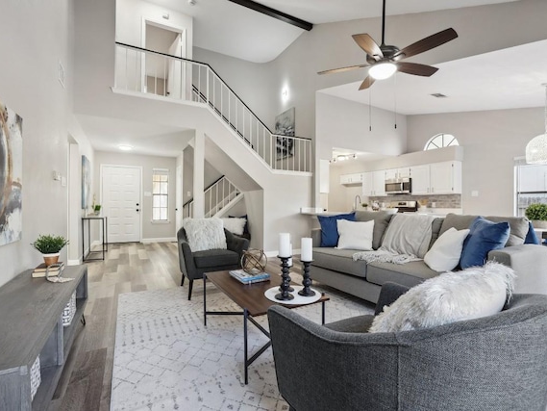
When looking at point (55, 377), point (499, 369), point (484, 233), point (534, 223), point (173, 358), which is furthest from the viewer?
point (534, 223)

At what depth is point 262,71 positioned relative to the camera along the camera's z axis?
26.5 ft

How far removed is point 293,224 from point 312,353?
5.17 m

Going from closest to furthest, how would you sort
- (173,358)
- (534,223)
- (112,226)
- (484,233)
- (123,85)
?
(173,358) < (484,233) < (534,223) < (123,85) < (112,226)

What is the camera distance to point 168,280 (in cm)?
403

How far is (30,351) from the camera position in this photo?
110 cm

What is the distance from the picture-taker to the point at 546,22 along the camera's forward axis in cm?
343

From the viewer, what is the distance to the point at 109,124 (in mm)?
4673

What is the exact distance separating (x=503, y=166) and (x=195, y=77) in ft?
23.8

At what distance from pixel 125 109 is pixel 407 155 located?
6.21m

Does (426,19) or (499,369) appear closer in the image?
(499,369)

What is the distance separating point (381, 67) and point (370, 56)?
18cm

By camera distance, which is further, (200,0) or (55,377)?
(200,0)

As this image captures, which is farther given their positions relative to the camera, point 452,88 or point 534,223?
point 452,88

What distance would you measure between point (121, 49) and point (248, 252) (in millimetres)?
5191

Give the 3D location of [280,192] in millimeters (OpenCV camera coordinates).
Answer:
(136, -263, 5981)

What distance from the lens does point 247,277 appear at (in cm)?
240

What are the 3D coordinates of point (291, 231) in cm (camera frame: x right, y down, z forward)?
(39, 56, 614)

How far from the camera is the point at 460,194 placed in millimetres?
6402

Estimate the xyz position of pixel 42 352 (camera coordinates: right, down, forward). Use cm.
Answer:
(-132, 84, 159)

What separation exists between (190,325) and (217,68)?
6.94 metres

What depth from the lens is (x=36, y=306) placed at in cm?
155

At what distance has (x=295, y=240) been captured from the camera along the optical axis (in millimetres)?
6114
